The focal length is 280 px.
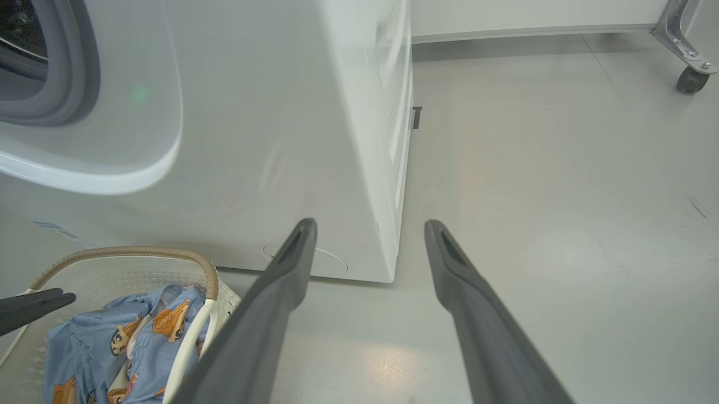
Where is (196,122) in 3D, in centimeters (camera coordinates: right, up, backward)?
(-10.1, 4.9, -17.4)

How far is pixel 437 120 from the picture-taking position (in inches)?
23.96

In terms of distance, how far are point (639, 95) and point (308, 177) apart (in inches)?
29.41

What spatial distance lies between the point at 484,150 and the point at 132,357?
60.9cm

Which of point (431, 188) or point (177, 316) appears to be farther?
point (431, 188)

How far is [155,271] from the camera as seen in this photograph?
36.0cm

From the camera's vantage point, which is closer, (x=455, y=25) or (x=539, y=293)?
(x=539, y=293)

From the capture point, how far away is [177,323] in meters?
0.333

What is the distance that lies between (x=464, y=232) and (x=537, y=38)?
26.93 inches

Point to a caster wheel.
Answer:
(690, 78)

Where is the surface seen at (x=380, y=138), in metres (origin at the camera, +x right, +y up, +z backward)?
(0.020, 0.052, -0.230)

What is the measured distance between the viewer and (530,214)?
431mm

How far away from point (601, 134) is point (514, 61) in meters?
0.312

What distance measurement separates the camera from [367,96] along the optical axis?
0.178 meters

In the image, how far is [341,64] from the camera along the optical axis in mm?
132

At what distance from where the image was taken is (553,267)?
374 mm

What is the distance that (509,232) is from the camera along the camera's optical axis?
0.418 meters
